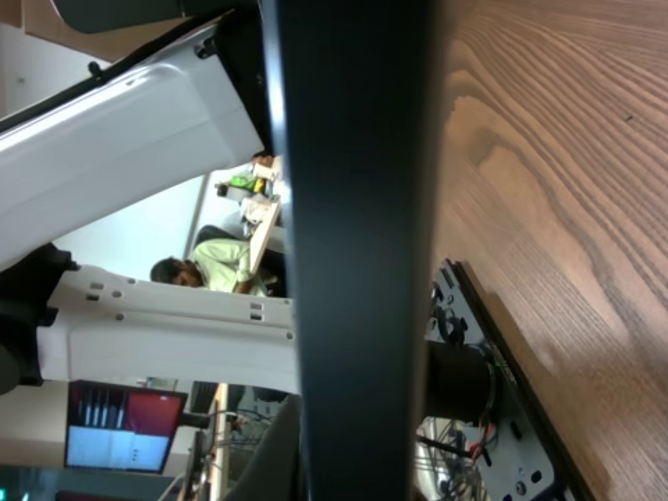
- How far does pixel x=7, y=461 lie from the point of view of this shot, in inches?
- 121.9in
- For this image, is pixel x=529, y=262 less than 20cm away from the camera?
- no
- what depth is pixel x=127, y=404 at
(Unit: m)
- 1.353m
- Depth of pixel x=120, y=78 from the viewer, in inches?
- 7.7in
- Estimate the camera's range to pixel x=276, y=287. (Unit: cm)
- 243.4cm
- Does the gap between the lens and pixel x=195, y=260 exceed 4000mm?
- no
